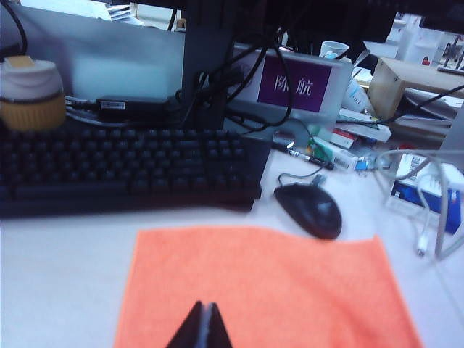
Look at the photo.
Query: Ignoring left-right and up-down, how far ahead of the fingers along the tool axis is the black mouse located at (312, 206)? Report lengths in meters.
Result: Roughly 0.280 m.
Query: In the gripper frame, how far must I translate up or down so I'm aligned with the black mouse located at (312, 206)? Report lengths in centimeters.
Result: Go 15.8 cm down.
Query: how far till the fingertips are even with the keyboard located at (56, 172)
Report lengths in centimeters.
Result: 27.3 cm.
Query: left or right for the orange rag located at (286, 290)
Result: My answer: right.
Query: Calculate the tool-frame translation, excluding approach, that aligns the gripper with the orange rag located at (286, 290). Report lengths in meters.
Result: Go 0.057 m to the right and 0.190 m down.
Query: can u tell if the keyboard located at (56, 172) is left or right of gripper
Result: From what I can see, left.
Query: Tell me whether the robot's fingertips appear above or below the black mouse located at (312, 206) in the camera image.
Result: The robot's fingertips appear below the black mouse located at (312, 206) in the camera image.
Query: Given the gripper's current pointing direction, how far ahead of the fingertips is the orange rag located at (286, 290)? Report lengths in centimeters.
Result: Still 17.6 cm.
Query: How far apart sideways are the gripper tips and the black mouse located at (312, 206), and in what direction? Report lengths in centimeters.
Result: Just about 10.0 cm to the right.
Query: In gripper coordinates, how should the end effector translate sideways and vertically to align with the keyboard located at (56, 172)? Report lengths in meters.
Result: The in-plane displacement from the gripper axis to the keyboard located at (56, 172) amounts to 0.205 m to the left and 0.105 m down.
